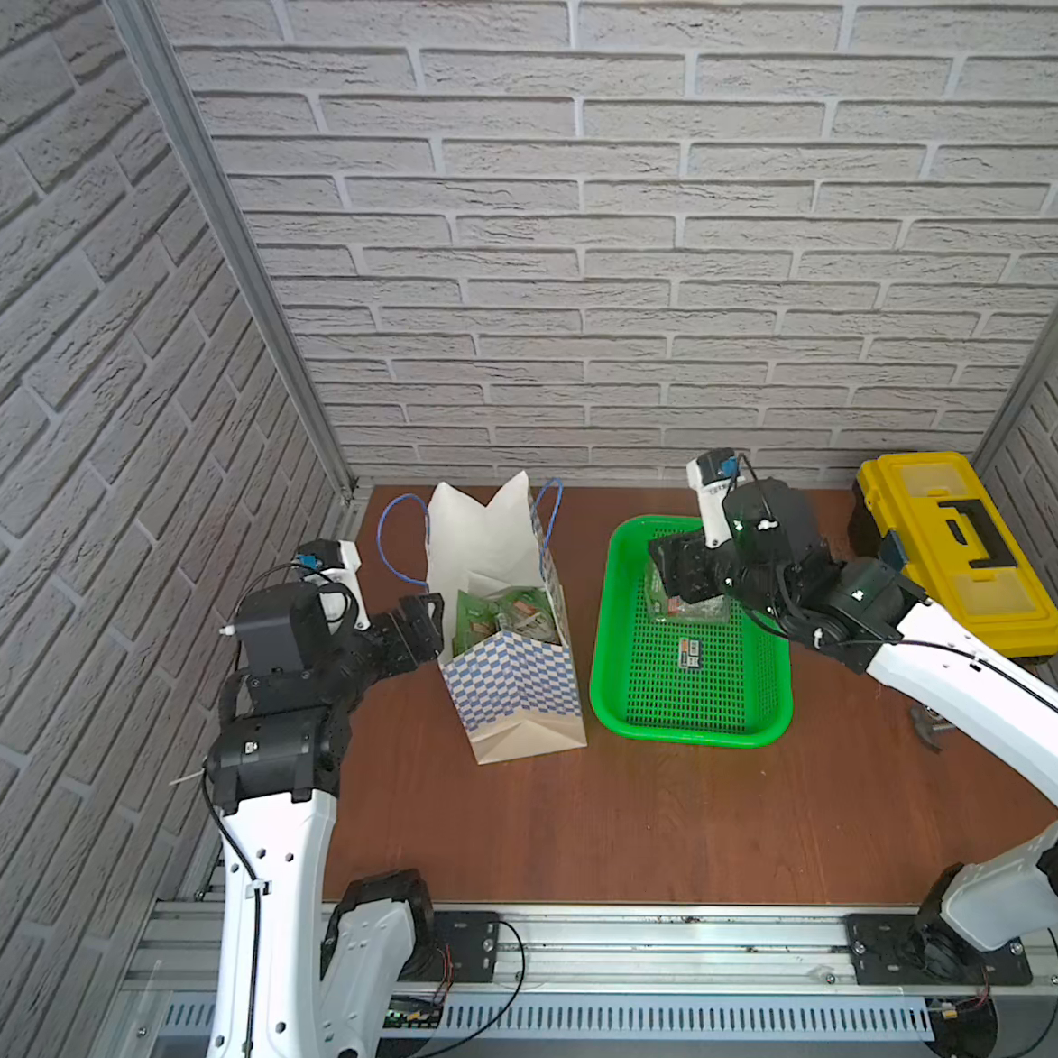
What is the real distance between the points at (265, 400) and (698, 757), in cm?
83.9
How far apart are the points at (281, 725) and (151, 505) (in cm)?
44.4
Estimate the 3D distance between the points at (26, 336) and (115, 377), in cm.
10.7
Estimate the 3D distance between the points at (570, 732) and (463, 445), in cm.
58.2
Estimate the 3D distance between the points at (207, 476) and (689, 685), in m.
0.72
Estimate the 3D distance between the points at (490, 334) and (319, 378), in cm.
30.7
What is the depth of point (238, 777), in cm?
45.3
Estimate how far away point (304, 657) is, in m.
0.51
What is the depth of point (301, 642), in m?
0.51
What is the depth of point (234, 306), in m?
0.92
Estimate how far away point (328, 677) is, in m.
0.55
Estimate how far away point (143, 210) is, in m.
0.73
